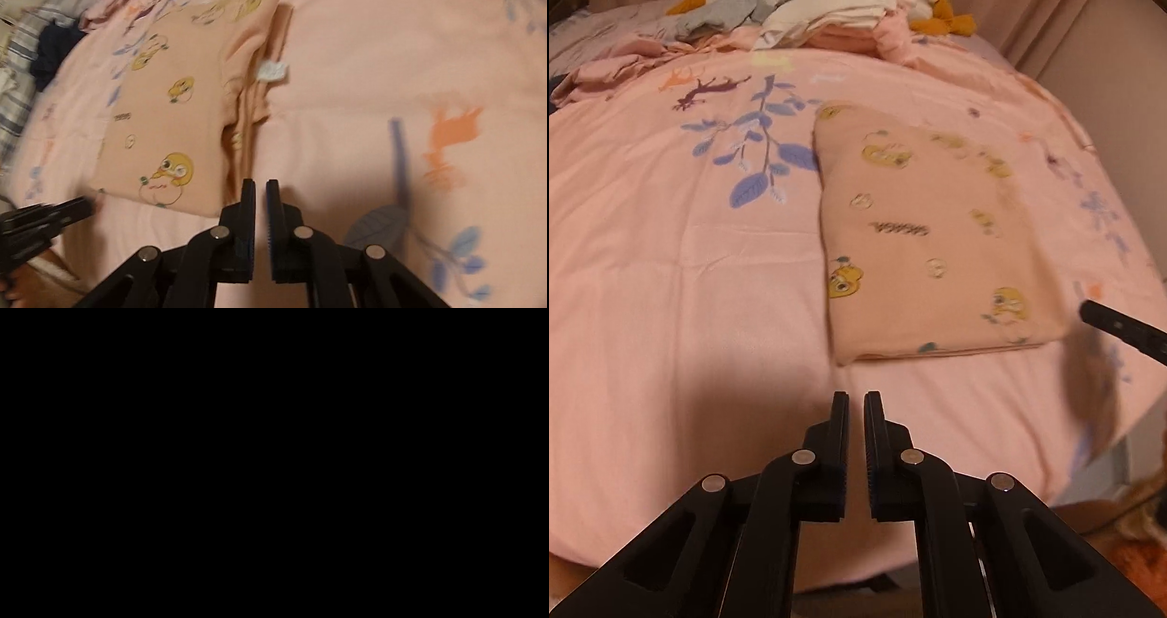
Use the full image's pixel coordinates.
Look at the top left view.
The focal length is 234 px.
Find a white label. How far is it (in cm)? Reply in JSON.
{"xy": [272, 70], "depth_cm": 18.4}
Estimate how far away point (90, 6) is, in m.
0.643
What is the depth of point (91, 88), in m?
0.331
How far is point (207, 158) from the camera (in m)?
0.151
